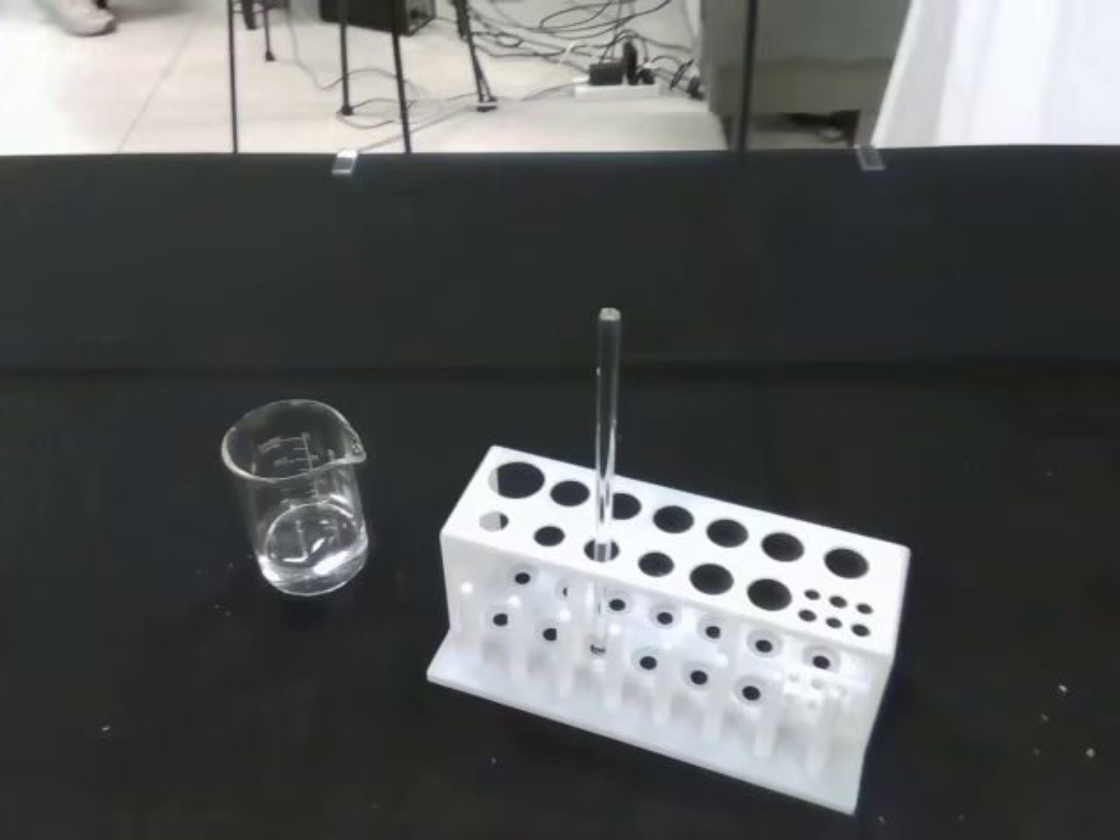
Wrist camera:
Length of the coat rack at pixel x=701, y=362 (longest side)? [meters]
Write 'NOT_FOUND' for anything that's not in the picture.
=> NOT_FOUND
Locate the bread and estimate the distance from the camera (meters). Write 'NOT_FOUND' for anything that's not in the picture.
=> NOT_FOUND
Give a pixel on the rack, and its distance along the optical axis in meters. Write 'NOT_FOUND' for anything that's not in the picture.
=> x=674, y=627, 0.561 m
